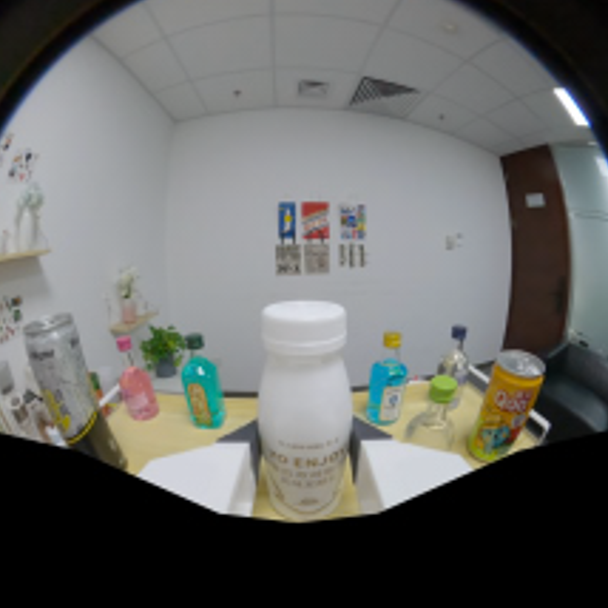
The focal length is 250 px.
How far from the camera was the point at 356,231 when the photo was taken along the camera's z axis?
6.203 ft

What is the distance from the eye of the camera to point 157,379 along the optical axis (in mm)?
1187

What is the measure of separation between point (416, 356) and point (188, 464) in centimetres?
241.3

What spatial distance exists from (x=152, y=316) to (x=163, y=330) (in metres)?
0.163

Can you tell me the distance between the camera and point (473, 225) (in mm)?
1956

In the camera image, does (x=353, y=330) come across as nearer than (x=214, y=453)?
No

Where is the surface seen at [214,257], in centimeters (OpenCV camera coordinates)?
(-70.3, -36.8, 184.2)

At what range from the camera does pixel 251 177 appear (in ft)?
5.714

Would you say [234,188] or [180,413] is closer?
[180,413]

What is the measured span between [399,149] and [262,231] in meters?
1.425

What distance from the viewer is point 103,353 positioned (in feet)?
3.228

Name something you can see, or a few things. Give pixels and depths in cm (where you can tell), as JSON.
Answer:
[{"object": "wall shelf", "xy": [12, 257]}, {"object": "pink bottle", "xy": [137, 390], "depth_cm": 21.5}, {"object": "tall silver can", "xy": [58, 379]}, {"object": "yellow-orange can", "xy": [501, 404]}, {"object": "dark cap", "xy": [194, 342], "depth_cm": 21.8}, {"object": "yellow cap", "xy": [393, 339], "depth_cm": 22.5}]

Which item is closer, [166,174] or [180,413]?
[180,413]

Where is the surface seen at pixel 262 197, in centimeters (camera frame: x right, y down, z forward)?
(-31.7, -82.6, 178.3)

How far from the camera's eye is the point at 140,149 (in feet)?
3.822

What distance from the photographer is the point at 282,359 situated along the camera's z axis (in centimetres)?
10.4

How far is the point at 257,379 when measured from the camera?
207.6 centimetres

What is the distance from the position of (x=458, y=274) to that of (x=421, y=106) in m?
1.606
